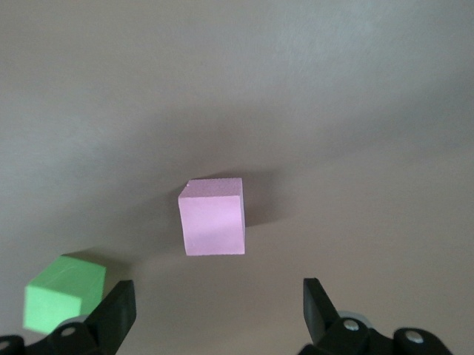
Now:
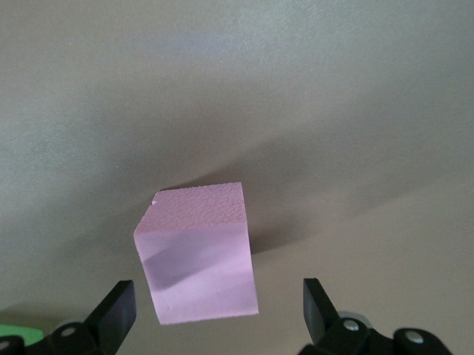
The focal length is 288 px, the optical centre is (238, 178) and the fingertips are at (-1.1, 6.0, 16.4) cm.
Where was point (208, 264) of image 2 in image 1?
[217, 219]
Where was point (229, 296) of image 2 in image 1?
[227, 240]
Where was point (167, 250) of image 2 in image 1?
[194, 209]
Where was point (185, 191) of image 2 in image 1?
[207, 180]
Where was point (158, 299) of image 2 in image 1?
[187, 239]
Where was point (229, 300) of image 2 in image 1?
[227, 243]
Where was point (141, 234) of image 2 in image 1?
[182, 198]
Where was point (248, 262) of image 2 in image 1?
[240, 220]
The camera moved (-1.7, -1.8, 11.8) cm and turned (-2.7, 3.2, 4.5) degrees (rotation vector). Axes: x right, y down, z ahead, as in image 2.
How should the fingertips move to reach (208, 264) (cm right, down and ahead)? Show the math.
Same point in image 1: (217, 219)
Lens distortion: small
Corrected for the turn = (217, 219) rotated by (2.7, -3.2, -4.5) degrees = (204, 208)
Disparity in y = 208 - 264 = -56 px
Pixels from centre = 208 - 178 = 30 px
Depth = (focal length · move down - pixels from centre · move ahead) / disparity = (288 · (-1.8) - 30 · 11.8) / (-56) = (-518.4 - 354) / (-56) = -872.4 / (-56) = 15.6 cm
Right of the camera = (x - centre x) · depth / focal length = (208 - 238) · 15.6 / 288 = -1.6 cm
Down from the camera = (y - centre y) · depth / focal length = (264 - 178) · 15.6 / 288 = 4.7 cm
Offset = (right, down, depth) - fingertips = (-1.6, 4.7, 15.6) - (-1.1, 6.0, 16.4) = (-0.5, -1.3, -0.8) cm
Between the fingers? maybe
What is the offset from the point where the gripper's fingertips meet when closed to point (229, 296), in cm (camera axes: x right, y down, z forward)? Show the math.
Same point in image 1: (227, 240)
Lens distortion: small
Corrected for the turn = (227, 240) rotated by (2.7, -3.2, -4.5) degrees = (215, 227)
Disparity in y = 227 - 296 = -69 px
Pixels from centre = 227 - 178 = 49 px
Depth = (focal length · move down - pixels from centre · move ahead) / disparity = (288 · (-1.8) - 49 · 11.8) / (-69) = (-518.4 - 578.2) / (-69) = -1096.6 / (-69) = 15.9 cm
Right of the camera = (x - centre x) · depth / focal length = (229 - 238) · 15.9 / 288 = -0.5 cm
Down from the camera = (y - centre y) · depth / focal length = (296 - 178) · 15.9 / 288 = 6.5 cm
Offset = (right, down, depth) - fingertips = (-0.5, 6.5, 15.9) - (-1.1, 6.0, 16.4) = (0.6, 0.5, -0.5) cm
Between the fingers? yes
